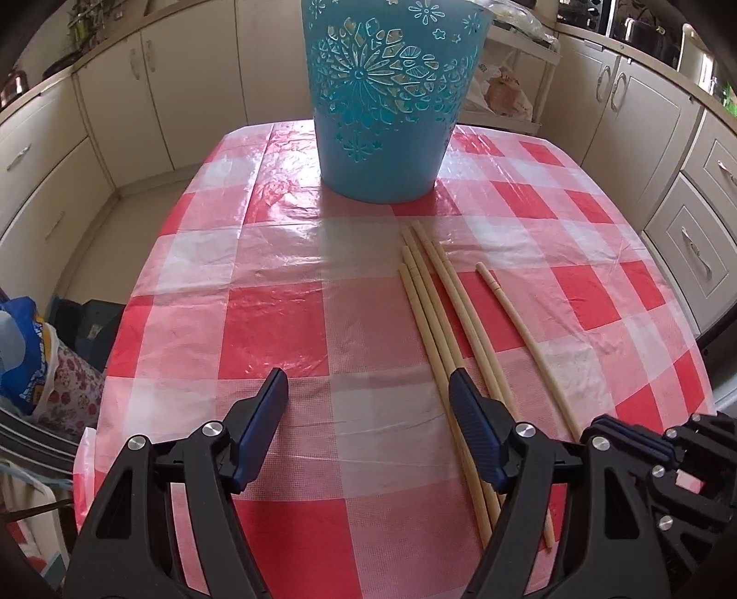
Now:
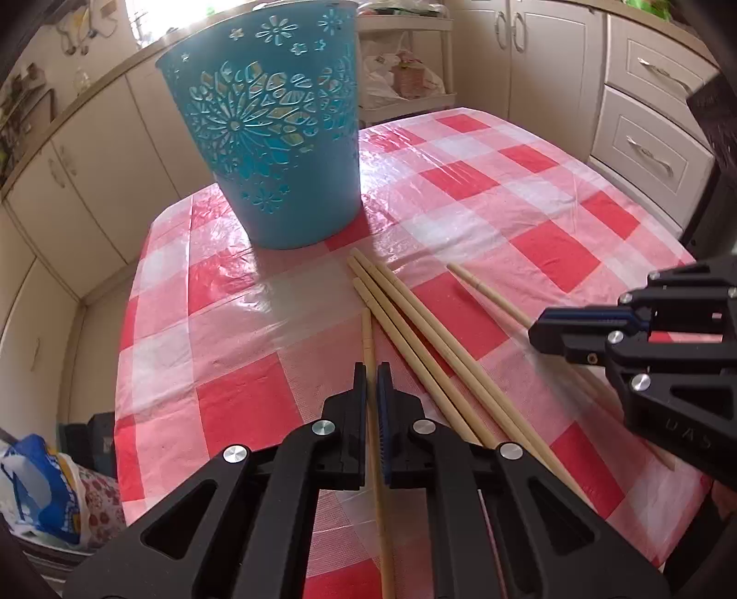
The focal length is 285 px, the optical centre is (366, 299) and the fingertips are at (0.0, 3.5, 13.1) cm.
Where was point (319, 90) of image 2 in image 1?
[442, 75]
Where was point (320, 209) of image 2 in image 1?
[398, 176]
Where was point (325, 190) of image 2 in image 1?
[411, 161]
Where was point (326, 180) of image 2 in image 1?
[415, 153]
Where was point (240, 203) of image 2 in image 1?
[329, 143]
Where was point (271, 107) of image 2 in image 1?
[397, 72]
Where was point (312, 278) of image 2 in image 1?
[371, 231]
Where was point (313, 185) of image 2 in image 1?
[403, 153]
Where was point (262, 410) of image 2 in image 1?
[289, 328]
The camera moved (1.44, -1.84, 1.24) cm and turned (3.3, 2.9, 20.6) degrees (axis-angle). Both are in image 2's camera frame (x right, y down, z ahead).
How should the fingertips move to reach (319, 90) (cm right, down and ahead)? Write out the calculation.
Match in image 1: (442, 75)
Lens distortion: too large to triangulate
Estimated depth ≈ 11.7 cm
Right of the camera ≈ -2.4 cm
Down from the camera ≈ -10.9 cm
Offset = (right, down, depth) − fingertips = (-2.4, -10.9, 11.7) − (0.0, 3.5, 13.1) = (-2.4, -14.4, -1.4) cm
If I closed now, would that point be between the fingertips? no
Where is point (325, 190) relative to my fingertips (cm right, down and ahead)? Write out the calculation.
Match in image 1: (411, 161)
Lens distortion: small
With the camera's turn undone = (411, 161) rotated by (-3.3, -2.9, -20.6) degrees = (349, 177)
Parallax in x = 349 − 325 = 24 px
Pixels from centre = 349 − 366 = -17 px
Depth = (focal length × move right − pixels from centre × move ahead) ÷ parallax = (285 × 1.44 − (-17) × 1.24) ÷ 24 = (410.4 − (-21.08)) ÷ 24 = 431.48 ÷ 24 = 18.0 cm
Right of the camera ≈ -2.7 cm
Down from the camera ≈ -7.3 cm
Offset = (right, down, depth) − fingertips = (-2.7, -7.3, 18.0) − (0.0, 3.5, 13.1) = (-2.7, -10.8, 4.9) cm
If I closed now, would that point be between the fingertips? no
